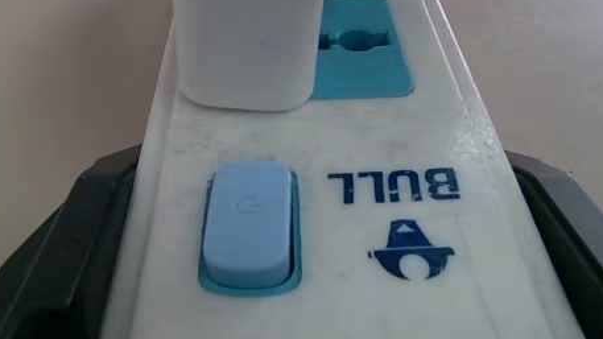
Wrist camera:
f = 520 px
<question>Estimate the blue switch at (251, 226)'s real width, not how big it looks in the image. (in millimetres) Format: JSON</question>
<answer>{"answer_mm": 11}</answer>
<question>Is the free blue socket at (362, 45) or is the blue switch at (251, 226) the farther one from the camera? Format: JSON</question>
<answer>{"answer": "free blue socket"}</answer>
